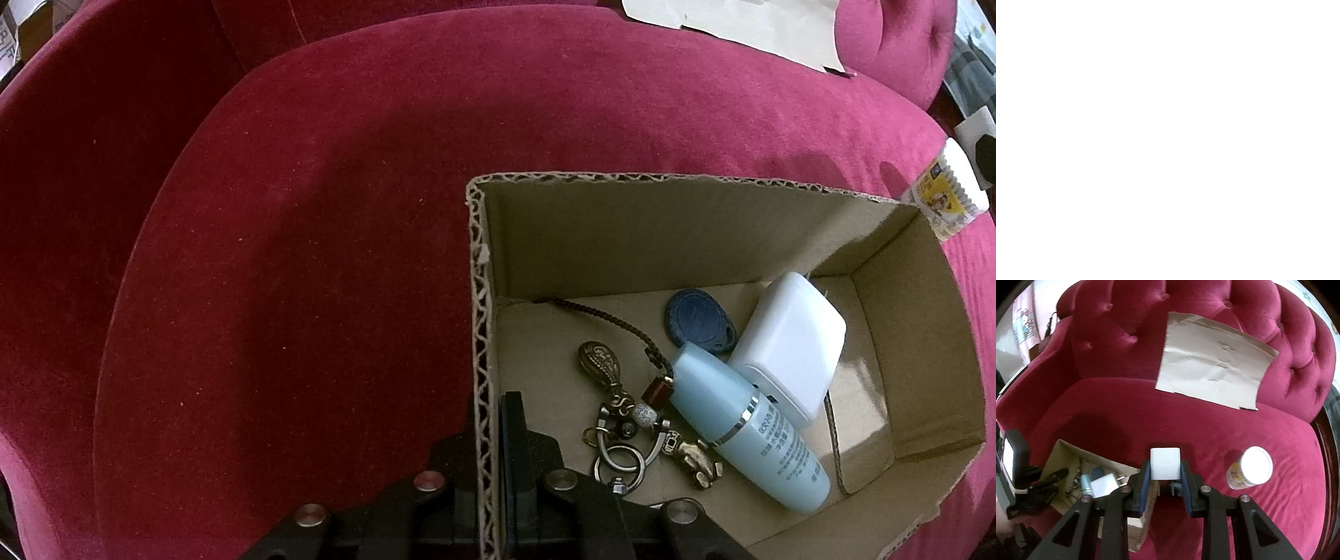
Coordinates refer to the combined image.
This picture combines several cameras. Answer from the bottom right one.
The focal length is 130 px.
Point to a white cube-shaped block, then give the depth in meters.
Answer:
(1165, 463), 0.114 meters

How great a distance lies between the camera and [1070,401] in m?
0.36

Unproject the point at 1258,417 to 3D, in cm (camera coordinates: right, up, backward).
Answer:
(26.6, 3.3, -31.1)

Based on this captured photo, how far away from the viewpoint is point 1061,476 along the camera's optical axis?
194 millimetres

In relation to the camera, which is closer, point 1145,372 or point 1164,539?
point 1164,539

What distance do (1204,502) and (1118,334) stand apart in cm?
46.9

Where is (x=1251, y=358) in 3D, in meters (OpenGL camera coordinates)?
(0.236, 0.195, -0.268)

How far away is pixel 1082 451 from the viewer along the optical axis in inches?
7.68

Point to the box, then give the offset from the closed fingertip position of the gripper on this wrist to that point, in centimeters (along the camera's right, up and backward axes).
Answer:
(1067, 452), offset (-21.5, -1.4, -9.6)

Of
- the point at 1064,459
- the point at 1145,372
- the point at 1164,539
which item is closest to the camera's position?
the point at 1164,539

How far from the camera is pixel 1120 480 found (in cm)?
22.4

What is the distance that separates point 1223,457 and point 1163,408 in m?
0.19

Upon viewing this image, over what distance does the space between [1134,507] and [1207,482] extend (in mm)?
197

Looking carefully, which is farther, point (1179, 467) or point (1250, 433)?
point (1250, 433)

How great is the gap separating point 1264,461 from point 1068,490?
37.4 centimetres

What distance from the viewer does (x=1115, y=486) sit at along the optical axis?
0.641ft

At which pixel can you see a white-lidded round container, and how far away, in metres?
(1254,466), 0.162 metres

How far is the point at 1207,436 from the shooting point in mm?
283

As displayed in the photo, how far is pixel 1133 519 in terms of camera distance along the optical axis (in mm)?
186

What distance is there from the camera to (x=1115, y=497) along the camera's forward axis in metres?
0.07
